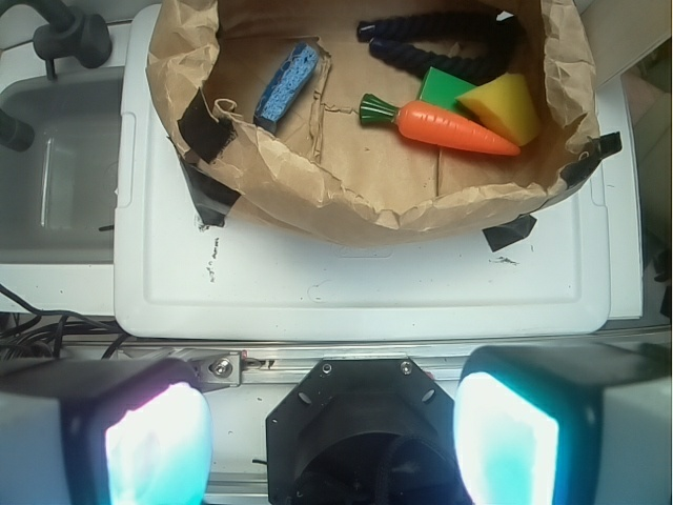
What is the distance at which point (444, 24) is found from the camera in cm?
27.8

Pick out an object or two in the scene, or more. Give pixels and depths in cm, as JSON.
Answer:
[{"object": "blue sponge", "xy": [287, 83], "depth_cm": 26.5}, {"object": "grey tub", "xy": [53, 169], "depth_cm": 31.0}, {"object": "white plastic lid", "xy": [368, 285], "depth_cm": 28.3}, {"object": "paper bag", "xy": [315, 189], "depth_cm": 16.0}]

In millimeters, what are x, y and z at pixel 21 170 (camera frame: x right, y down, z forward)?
(-289, -84, 311)

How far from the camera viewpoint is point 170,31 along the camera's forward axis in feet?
0.615

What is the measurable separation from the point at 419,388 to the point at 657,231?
260 mm

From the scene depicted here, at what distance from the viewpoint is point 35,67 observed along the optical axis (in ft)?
1.012

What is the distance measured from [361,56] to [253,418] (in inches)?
12.56

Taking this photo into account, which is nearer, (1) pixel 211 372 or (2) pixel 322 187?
(2) pixel 322 187

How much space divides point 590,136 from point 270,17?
0.257 meters

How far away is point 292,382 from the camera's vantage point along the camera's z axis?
278 mm

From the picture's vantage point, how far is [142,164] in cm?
29.4

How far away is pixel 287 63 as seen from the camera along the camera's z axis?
264 mm

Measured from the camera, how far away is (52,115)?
1.026 feet

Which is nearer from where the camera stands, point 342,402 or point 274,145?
point 274,145

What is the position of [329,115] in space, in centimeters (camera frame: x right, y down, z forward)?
(0.8, -12.0, 29.1)

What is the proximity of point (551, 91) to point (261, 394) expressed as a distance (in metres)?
0.294

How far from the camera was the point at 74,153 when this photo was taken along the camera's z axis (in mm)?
309
